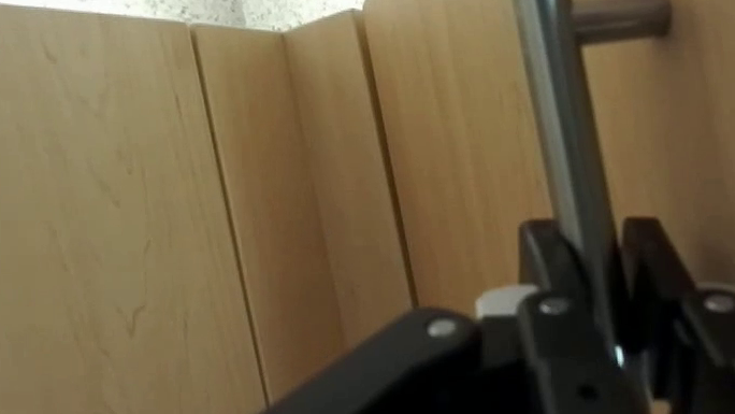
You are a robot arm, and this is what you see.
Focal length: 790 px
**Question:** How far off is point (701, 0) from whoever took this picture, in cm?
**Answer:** It's 14.9 cm away.

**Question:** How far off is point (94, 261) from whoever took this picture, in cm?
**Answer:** It's 37.6 cm away.

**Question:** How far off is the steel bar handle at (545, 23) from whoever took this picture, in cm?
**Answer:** It's 15.0 cm away.

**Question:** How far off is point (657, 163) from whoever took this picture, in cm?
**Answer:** It's 17.4 cm away.

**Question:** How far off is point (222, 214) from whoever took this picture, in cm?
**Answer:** It's 44.3 cm away.

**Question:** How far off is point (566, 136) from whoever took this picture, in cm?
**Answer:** It's 14.9 cm away.

